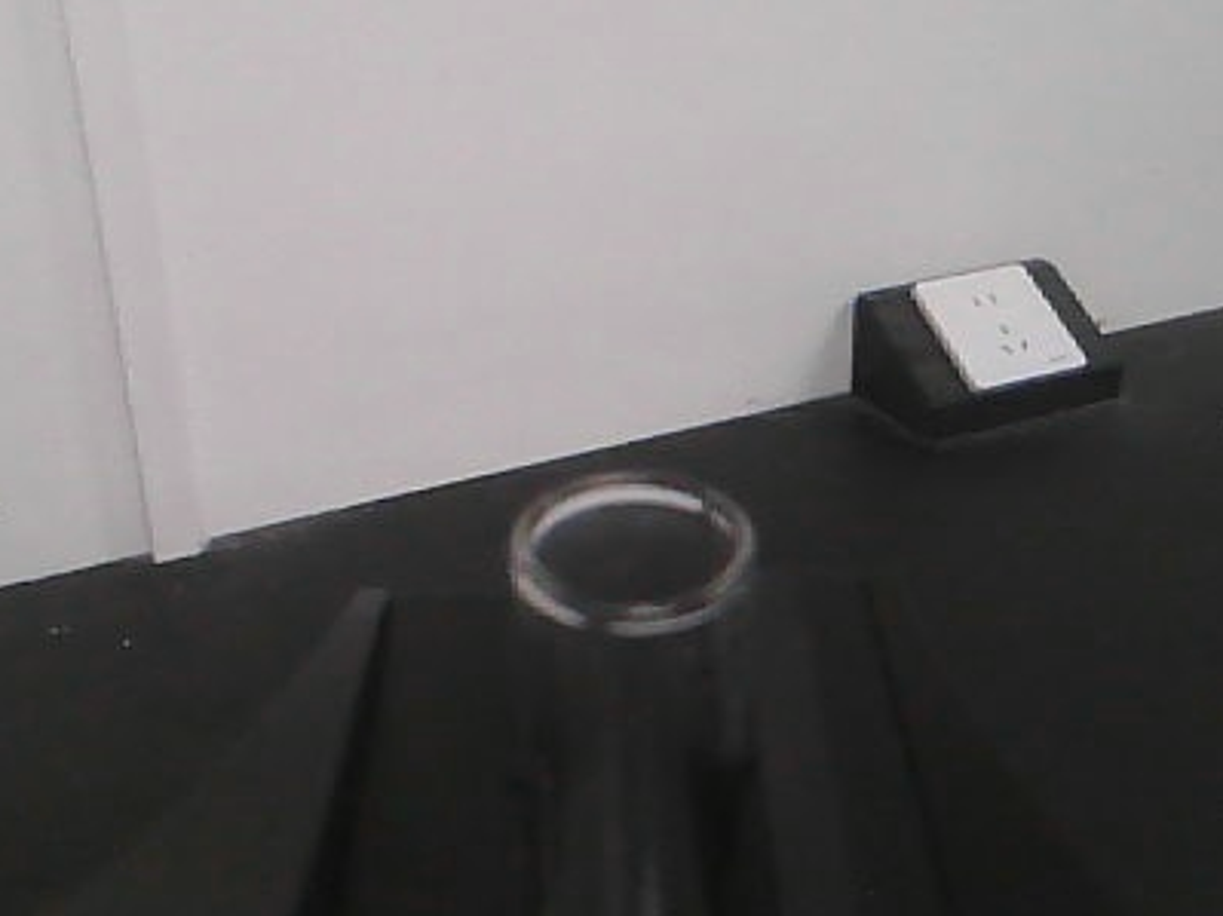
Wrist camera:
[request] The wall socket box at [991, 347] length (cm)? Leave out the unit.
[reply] 15.8
